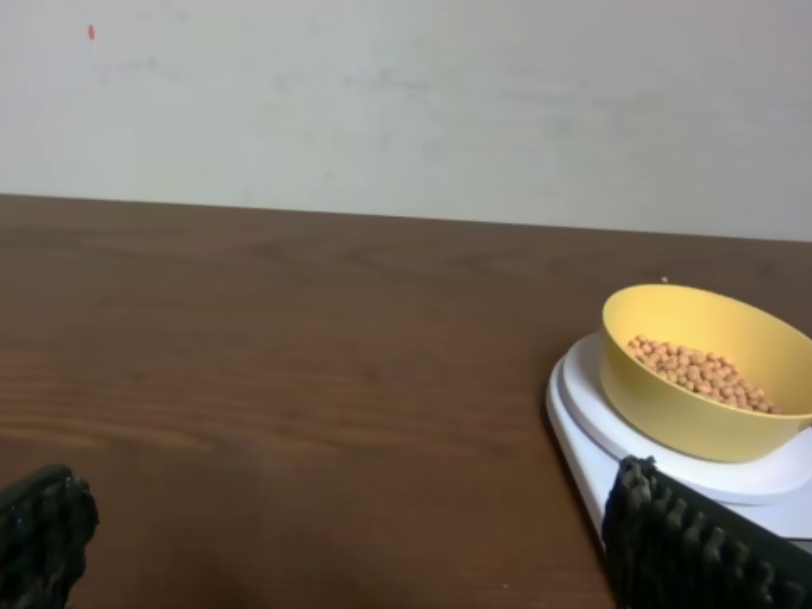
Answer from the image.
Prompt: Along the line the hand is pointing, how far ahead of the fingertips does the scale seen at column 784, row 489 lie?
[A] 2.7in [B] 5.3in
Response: B

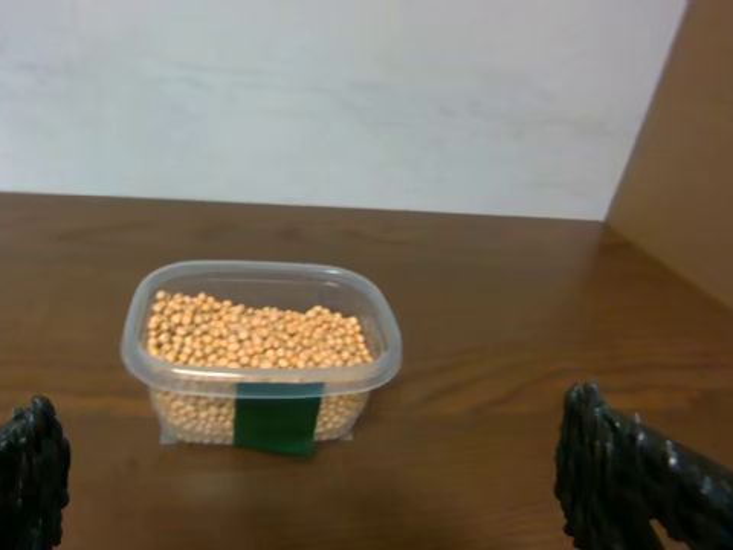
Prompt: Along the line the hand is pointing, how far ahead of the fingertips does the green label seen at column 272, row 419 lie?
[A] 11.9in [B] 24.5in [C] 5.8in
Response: C

